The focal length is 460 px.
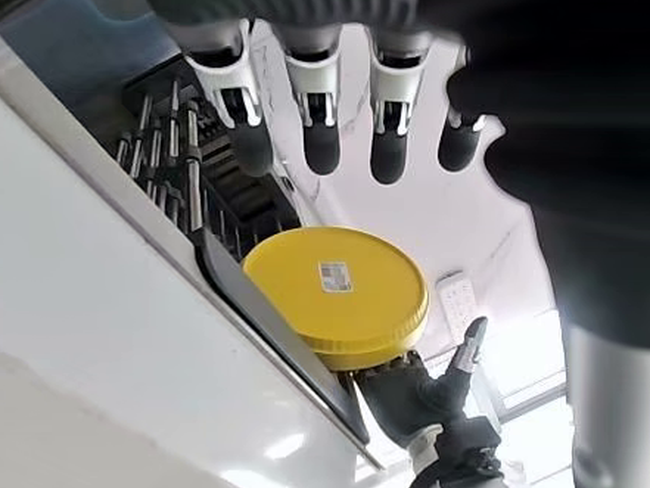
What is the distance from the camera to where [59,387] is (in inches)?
5.13

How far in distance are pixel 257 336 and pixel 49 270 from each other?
4.70 inches

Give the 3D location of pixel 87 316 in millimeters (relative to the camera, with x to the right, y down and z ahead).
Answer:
(-68, 21, 145)

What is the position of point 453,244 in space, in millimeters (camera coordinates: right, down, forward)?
(262, 0, 916)

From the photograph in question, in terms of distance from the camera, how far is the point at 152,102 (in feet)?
1.611

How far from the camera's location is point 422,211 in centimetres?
85.3

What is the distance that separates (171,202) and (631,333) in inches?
11.92

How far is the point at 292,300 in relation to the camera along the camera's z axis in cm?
43.4

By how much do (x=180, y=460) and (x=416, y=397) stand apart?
0.266 m

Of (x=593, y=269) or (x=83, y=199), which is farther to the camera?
(x=83, y=199)

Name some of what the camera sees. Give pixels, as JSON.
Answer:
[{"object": "yellow plate", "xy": [338, 298]}]

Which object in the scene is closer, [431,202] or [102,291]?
[102,291]

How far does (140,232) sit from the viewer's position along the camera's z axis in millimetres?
187

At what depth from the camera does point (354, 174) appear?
0.783m

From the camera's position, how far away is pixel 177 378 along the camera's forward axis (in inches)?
6.97

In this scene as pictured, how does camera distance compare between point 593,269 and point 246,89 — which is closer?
point 593,269

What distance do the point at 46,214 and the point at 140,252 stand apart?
0.041m

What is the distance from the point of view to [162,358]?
0.172 meters
